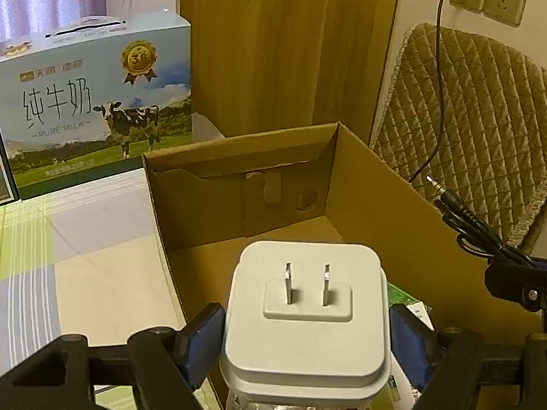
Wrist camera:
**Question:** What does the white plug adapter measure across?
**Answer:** Best guess: 5.5 cm.

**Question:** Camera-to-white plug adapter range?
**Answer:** Looks like 12.9 cm.

